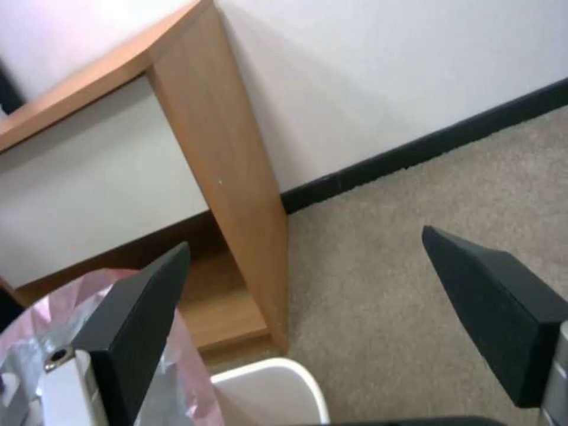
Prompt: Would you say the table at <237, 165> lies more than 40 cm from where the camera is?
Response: yes

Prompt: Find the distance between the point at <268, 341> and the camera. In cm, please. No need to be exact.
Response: 55 cm

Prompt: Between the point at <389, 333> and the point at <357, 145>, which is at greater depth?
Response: the point at <357, 145>

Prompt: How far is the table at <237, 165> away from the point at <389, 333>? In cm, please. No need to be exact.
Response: 35 cm

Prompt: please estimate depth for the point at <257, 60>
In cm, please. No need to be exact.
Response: 62 cm

